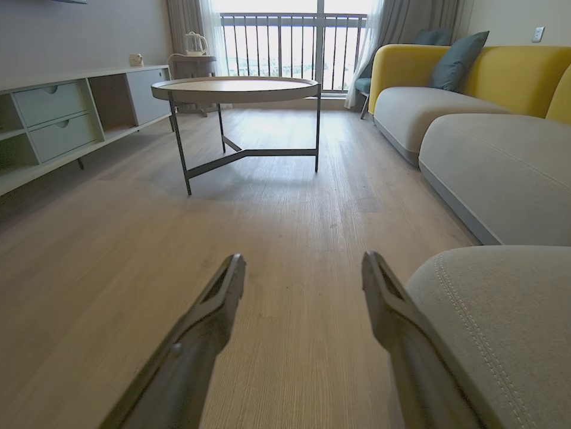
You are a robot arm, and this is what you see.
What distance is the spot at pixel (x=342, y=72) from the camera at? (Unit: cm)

328.5 centimetres.

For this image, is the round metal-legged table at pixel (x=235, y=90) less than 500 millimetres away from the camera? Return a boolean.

False

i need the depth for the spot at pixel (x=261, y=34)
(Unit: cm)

317.0 centimetres.

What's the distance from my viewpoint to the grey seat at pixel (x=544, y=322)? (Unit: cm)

26.3 centimetres.

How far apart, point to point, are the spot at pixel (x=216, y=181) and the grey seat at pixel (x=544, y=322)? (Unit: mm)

1435 millimetres.

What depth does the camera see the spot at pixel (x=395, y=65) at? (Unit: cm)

230.4 centimetres.

